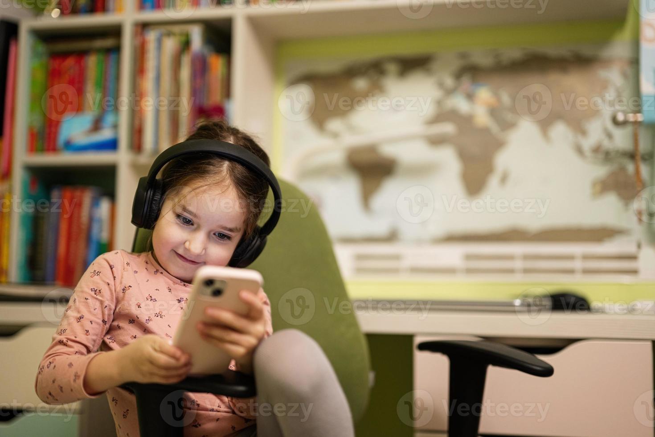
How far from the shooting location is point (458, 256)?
162 centimetres

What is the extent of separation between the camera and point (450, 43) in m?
1.67

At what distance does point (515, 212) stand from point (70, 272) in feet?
4.18

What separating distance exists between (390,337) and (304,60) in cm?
89

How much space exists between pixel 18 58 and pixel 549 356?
64.7 inches

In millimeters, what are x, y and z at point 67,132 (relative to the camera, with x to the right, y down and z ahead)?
(-759, -251, 1670)

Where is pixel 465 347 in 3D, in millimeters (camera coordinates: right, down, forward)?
(210, 196, 868)

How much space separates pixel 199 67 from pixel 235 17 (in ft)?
0.56

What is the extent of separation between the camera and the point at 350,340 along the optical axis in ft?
3.53

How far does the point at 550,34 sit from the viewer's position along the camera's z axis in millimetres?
1602

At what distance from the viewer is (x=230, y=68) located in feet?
5.38

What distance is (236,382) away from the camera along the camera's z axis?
580 millimetres

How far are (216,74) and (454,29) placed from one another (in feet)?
2.30

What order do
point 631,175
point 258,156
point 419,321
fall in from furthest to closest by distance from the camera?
point 631,175
point 419,321
point 258,156

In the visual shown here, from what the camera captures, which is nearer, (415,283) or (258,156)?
(258,156)

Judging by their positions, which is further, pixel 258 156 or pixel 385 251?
pixel 385 251

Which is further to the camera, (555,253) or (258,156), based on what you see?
(555,253)

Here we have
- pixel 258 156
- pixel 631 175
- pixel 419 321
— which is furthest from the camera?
pixel 631 175

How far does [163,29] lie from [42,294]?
0.80 metres

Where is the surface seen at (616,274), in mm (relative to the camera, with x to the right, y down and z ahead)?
(770, 150, 1522)

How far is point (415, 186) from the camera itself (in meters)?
1.66

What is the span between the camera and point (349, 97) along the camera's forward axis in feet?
5.64

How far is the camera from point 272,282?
40.3 inches
